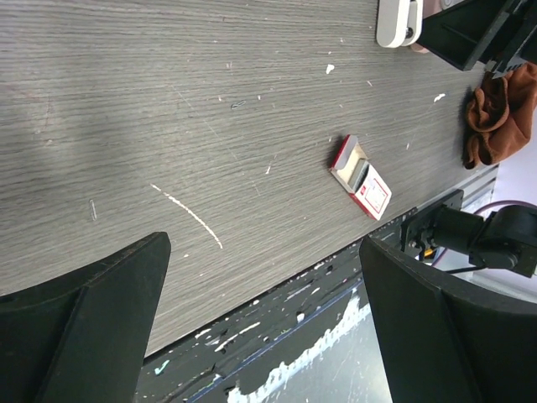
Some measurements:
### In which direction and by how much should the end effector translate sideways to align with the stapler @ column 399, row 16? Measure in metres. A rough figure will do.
0.12 metres right, approximately.

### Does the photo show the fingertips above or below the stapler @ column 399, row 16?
In the photo, the fingertips are below the stapler @ column 399, row 16.

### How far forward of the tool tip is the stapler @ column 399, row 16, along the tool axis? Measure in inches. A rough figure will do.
Around 9 inches forward.

